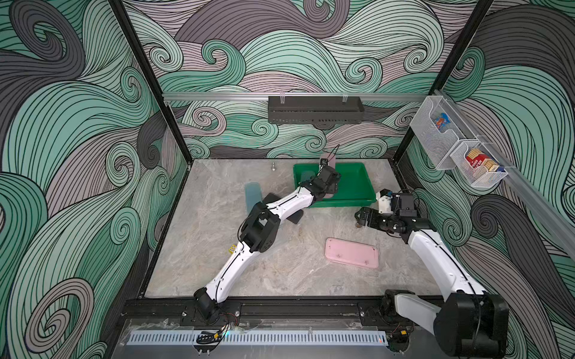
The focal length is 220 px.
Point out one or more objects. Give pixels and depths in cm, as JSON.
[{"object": "black base rail", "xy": [366, 310], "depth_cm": 72.7}, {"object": "pink flat lidded box", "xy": [337, 250], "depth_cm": 87.6}]
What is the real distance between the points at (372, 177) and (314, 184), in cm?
51.4
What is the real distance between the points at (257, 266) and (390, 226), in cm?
51.1
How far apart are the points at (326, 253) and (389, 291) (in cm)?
24.8
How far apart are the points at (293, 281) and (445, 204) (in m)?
0.70
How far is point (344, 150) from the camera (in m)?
1.24
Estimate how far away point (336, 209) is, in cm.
102.5
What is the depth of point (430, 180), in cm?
99.8
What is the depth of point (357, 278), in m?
0.83
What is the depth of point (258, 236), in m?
0.63
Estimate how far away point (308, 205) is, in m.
0.76
